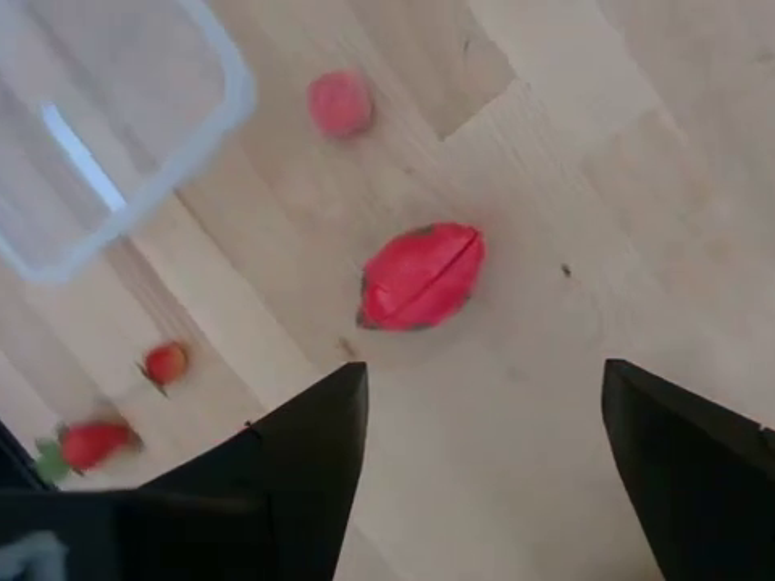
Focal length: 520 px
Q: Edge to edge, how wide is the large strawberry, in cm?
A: 5.5 cm.
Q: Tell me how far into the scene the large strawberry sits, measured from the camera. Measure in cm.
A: 24.2 cm.
